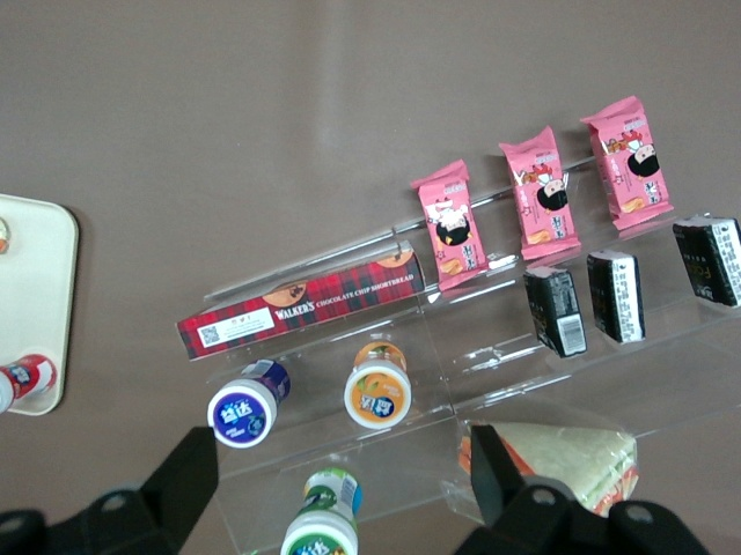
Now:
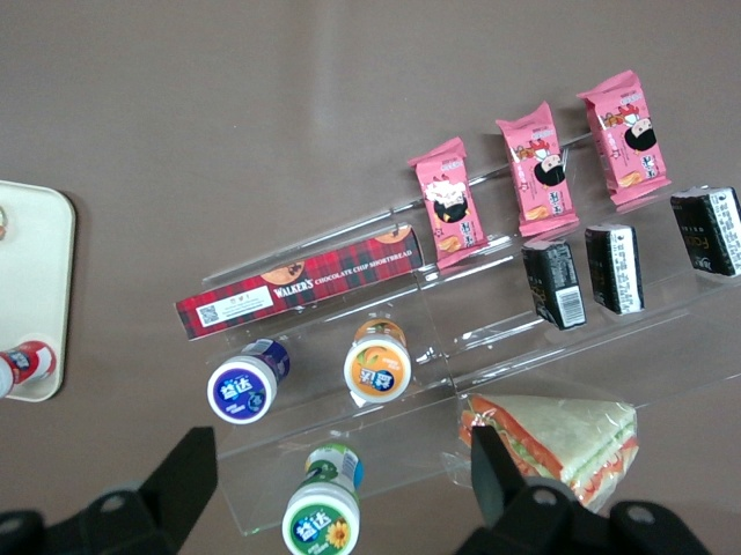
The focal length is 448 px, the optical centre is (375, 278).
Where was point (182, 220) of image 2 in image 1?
[184, 236]
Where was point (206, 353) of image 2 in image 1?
[207, 371]
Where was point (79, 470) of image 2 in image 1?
[77, 483]
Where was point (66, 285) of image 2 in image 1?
[68, 299]
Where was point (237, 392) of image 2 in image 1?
[237, 416]
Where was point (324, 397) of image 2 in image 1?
[325, 417]
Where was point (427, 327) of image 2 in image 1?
[428, 349]
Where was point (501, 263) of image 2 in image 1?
[503, 287]
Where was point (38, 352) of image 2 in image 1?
[39, 366]
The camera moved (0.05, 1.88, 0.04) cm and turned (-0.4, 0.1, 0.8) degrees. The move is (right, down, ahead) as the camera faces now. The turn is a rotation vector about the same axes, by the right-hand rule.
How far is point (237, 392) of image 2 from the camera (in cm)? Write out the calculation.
Match in image 1: (237, 416)
Lens distortion: small
With the camera's turn undone = (237, 416) rotated by (0.4, -0.1, -0.8) degrees = (238, 415)
Shift in y = 415 - 392 = 23 px
Pixels from centre = 415 - 278 = 137 px
Depth = (focal length * move down - pixels from centre * move ahead) / shift = (448 * 1.88 - 137 * 0.04) / 23 = (842.24 - 5.48) / 23 = 836.76 / 23 = 36.4 cm
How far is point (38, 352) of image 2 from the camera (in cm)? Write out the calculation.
Match in image 1: (39, 366)
Lens distortion: small
With the camera's turn undone = (39, 366) rotated by (0.4, -0.1, -0.8) degrees = (39, 368)
Shift in y = 368 - 352 = 16 px
Pixels from centre = 368 - 278 = 90 px
Depth = (focal length * move down - pixels from centre * move ahead) / shift = (448 * 1.88 - 90 * 0.04) / 16 = (842.24 - 3.6) / 16 = 838.64 / 16 = 52.4 cm
